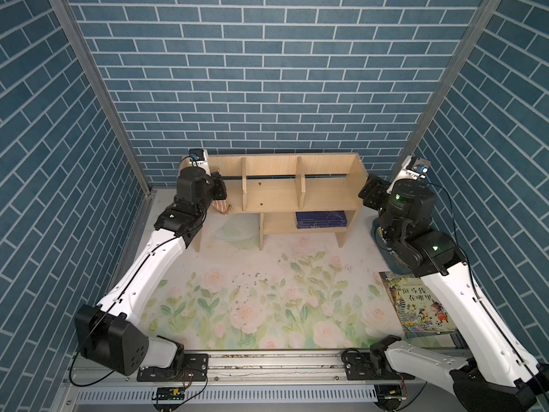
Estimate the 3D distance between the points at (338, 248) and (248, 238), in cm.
36.6
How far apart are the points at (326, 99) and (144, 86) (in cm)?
65.4
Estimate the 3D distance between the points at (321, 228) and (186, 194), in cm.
55.4
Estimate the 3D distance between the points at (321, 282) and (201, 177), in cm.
62.1
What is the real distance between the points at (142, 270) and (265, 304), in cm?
52.7
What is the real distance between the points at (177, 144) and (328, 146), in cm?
64.7
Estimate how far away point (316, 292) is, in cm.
90.7
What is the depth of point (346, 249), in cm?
102.6
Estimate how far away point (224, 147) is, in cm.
108.9
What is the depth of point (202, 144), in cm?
108.4
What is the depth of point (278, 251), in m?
1.014
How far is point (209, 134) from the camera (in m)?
1.046
